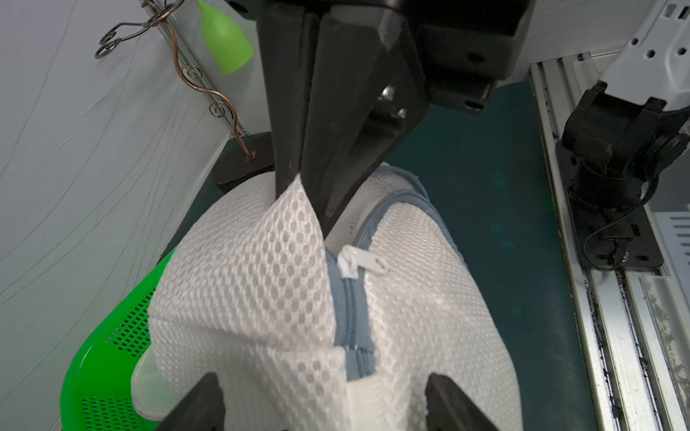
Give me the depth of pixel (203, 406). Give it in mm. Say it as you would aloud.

seventy-seven millimetres

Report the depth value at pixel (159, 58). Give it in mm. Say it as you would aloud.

six hundred seventy-two millimetres

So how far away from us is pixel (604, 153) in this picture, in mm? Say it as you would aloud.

three hundred thirty millimetres

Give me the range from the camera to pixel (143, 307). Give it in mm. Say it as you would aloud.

four hundred forty-six millimetres

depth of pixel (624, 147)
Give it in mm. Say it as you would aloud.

three hundred eighteen millimetres

